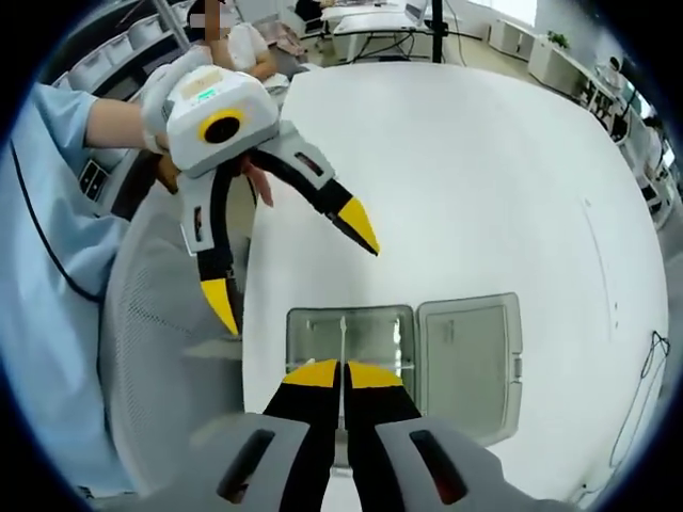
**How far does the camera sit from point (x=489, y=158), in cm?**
27.5cm

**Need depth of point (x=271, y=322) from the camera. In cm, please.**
24.9cm

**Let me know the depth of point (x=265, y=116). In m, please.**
0.113m

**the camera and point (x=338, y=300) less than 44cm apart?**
yes

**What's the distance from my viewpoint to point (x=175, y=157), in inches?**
3.9in

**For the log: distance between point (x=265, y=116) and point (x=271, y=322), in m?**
0.214m

